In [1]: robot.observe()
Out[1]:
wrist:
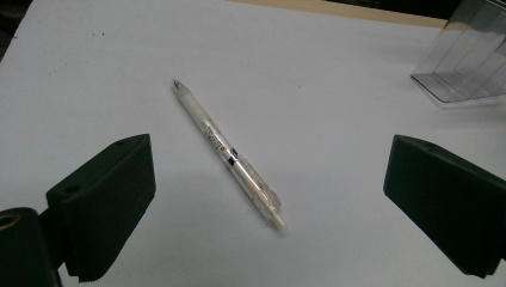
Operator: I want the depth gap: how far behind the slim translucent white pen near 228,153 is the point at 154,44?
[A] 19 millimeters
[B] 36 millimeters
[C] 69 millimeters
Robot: C
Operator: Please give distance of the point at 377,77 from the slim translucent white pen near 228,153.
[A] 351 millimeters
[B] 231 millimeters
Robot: B
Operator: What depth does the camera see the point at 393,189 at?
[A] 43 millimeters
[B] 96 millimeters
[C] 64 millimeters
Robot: B
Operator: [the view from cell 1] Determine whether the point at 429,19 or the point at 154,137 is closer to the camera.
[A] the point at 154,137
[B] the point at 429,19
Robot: A
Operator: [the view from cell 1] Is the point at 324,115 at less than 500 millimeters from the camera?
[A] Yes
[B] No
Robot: A
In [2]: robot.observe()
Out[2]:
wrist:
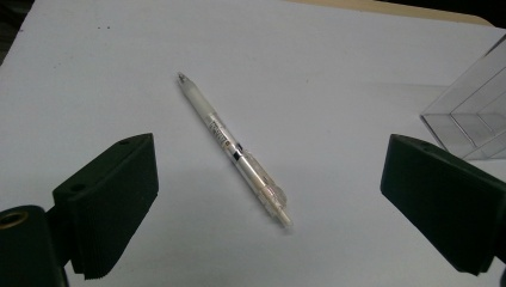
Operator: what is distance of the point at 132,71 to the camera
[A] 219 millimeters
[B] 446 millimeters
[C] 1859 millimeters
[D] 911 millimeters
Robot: A
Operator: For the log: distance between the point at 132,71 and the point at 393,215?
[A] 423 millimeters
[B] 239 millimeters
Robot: B
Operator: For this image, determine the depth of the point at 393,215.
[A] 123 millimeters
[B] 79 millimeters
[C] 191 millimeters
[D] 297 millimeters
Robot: C
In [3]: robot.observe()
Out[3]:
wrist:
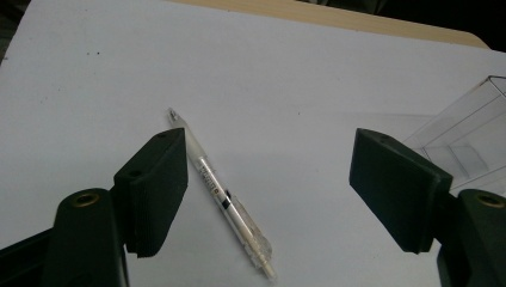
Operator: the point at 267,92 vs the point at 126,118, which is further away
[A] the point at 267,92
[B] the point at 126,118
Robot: A
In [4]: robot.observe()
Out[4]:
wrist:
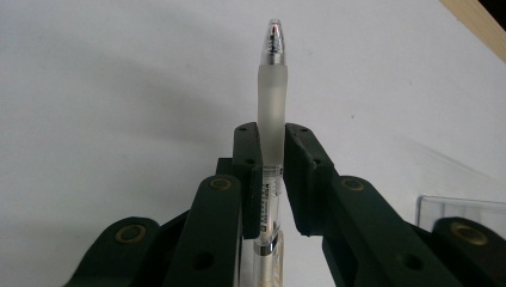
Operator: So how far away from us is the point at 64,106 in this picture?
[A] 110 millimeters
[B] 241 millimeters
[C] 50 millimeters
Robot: A
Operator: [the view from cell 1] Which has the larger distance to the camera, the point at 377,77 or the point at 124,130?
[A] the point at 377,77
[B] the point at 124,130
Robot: A
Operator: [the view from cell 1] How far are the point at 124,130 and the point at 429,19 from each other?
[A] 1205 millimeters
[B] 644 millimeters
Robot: B
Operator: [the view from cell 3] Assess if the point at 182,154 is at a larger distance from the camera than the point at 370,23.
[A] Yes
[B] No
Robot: B
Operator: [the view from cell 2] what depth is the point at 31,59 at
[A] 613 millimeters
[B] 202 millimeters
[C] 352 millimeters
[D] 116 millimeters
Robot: B
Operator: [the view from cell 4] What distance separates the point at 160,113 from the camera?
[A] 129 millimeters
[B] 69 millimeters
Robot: A
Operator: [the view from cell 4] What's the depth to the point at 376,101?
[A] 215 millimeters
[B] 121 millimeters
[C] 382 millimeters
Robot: A
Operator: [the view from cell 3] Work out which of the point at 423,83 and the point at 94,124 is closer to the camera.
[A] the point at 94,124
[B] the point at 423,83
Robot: A
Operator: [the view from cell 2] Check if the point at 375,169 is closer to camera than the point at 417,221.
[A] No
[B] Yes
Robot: A
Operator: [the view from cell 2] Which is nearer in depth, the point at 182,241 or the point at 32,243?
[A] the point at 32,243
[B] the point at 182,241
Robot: A
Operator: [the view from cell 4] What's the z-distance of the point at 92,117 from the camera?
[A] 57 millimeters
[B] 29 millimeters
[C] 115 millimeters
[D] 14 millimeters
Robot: C
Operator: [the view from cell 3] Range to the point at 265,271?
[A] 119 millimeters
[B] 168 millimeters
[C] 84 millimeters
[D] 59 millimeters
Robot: B
